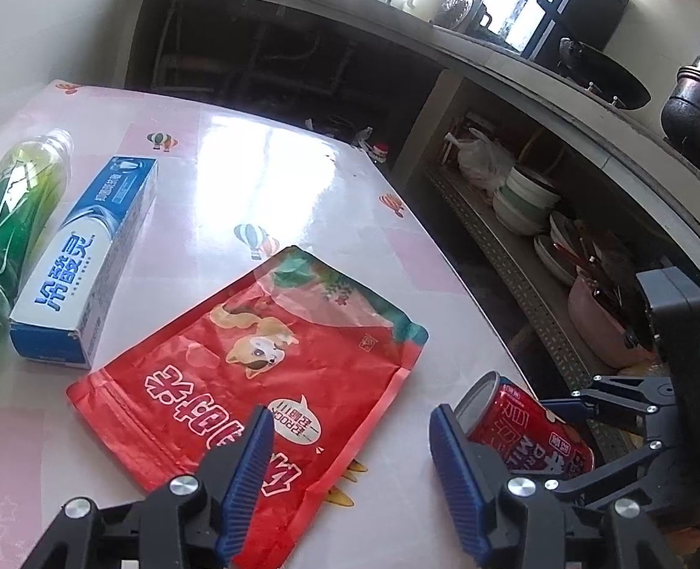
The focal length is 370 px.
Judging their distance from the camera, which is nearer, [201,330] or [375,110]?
[201,330]

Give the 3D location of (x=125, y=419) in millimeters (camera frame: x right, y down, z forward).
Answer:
(-112, 64, 151)

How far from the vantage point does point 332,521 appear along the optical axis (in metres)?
0.160

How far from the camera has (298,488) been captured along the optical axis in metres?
0.166

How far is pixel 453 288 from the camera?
37.2 cm

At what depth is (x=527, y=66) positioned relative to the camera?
66.0cm

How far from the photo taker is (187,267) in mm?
254

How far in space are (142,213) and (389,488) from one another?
26.7cm

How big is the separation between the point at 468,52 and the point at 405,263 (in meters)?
0.826

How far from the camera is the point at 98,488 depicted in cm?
12.6

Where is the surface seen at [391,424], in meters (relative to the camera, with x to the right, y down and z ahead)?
(0.026, 0.087, 0.221)

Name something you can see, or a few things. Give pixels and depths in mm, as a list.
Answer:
- blue-and-white carton (90, 263): 180 mm

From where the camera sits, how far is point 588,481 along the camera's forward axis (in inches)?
5.02

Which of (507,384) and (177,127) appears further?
(177,127)

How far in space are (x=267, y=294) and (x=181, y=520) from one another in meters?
0.205

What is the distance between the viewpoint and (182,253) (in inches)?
10.36

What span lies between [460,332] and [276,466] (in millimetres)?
211
